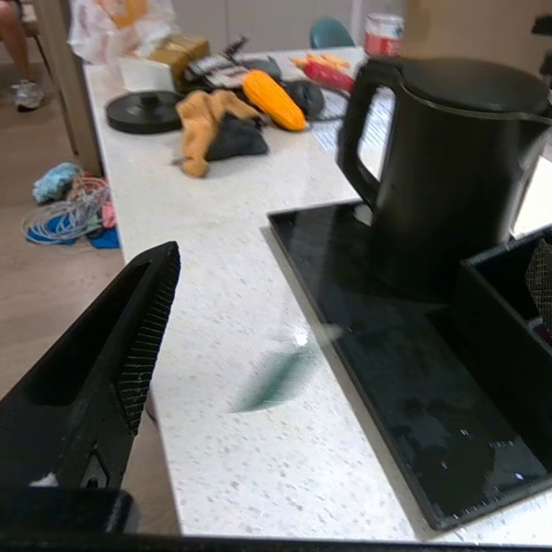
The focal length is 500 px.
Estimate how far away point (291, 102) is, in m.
0.874
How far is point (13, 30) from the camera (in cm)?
285.5
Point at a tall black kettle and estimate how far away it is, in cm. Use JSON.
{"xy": [453, 168], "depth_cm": 42.0}
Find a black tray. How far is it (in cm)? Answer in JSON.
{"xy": [399, 369], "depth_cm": 43.1}
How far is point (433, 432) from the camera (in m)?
0.380
